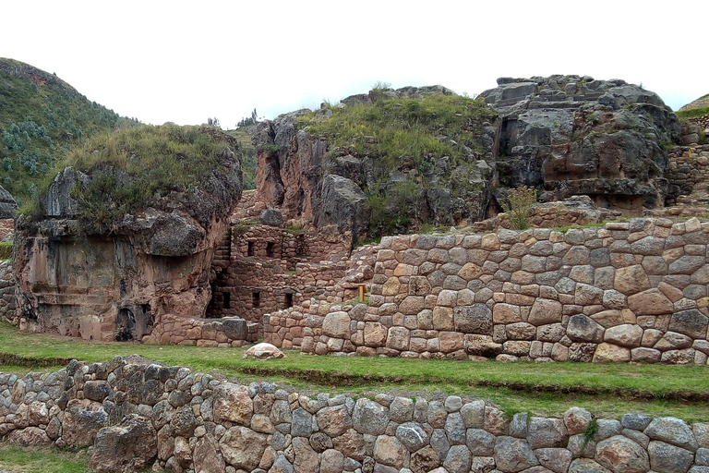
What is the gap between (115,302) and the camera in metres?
13.7

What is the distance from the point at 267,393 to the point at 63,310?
8905 millimetres

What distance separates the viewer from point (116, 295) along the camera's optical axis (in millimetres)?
13719

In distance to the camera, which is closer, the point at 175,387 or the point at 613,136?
the point at 175,387

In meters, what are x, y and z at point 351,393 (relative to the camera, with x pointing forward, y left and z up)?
(7.08, 0.04, -1.95)

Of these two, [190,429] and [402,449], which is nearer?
[402,449]

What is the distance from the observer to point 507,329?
28.0ft

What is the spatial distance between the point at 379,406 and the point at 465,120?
18.5 meters

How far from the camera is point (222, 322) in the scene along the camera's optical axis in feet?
41.4

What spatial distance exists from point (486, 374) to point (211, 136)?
1176 cm

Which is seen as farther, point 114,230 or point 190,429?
point 114,230

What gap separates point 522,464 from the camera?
5844mm

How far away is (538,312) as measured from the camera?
8336mm

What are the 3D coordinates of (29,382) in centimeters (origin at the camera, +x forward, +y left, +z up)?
(970, 556, -248)

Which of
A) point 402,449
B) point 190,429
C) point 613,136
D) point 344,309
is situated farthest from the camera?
point 613,136

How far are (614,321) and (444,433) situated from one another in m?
3.20

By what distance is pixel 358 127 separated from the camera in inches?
904

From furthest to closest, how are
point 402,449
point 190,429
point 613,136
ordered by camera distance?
point 613,136, point 190,429, point 402,449

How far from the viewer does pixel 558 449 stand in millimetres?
5699

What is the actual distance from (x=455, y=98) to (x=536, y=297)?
1871cm

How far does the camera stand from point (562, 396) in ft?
20.6

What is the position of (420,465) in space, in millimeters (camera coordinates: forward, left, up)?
(6324, -735, -2543)

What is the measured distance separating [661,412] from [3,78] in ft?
195
